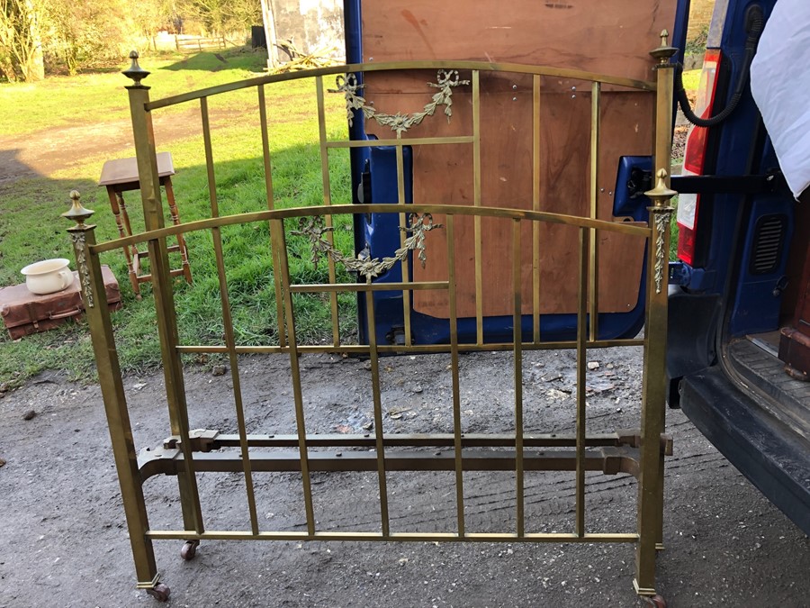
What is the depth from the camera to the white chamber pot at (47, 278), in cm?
433.6
